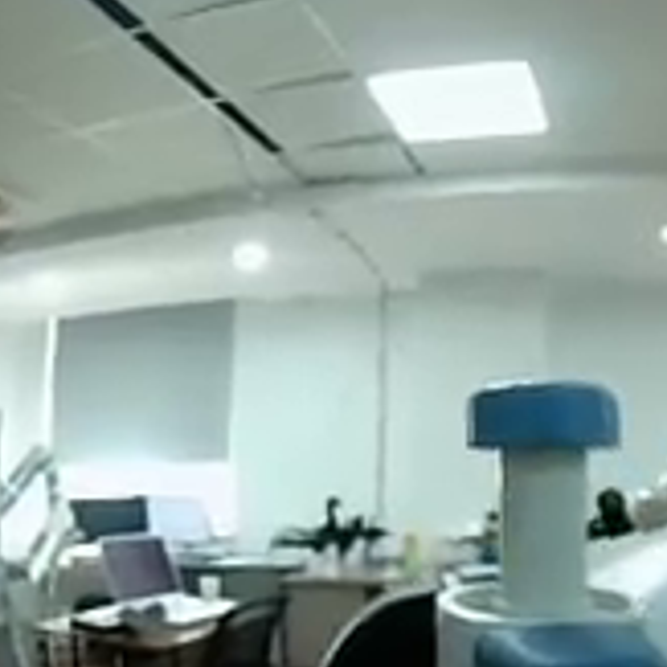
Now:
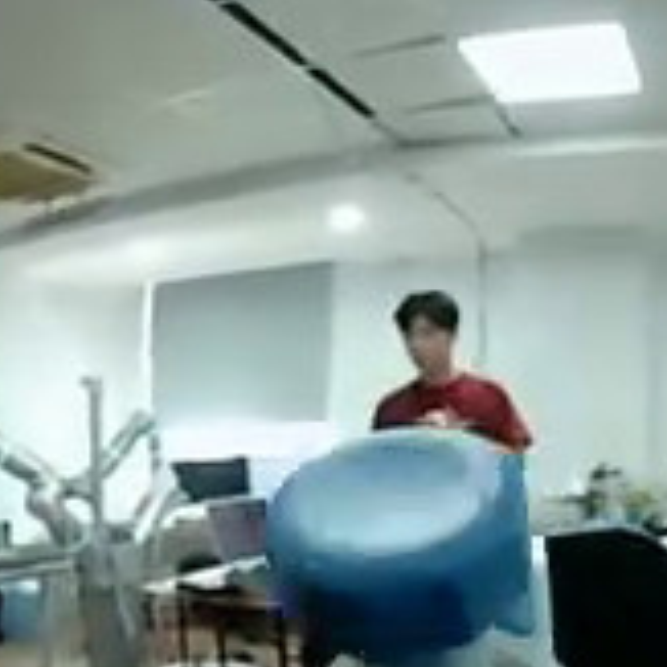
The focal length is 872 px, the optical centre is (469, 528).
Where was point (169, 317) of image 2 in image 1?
[72, 352]
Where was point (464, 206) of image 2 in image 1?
[366, 245]
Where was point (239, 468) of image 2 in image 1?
[137, 507]
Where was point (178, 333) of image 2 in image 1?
[80, 368]
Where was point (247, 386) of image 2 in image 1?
[147, 424]
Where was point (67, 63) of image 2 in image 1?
out of view
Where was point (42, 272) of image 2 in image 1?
out of view
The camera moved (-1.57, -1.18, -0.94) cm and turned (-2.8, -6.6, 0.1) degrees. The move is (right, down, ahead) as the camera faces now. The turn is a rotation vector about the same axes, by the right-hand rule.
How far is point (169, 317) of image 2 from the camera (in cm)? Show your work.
Same point in image 1: (72, 352)
Lens distortion: too large to triangulate
Estimated depth: about 611.2 cm
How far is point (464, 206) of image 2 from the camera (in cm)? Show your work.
Same point in image 1: (366, 245)
Lens distortion: too large to triangulate
Estimated depth: about 456.2 cm
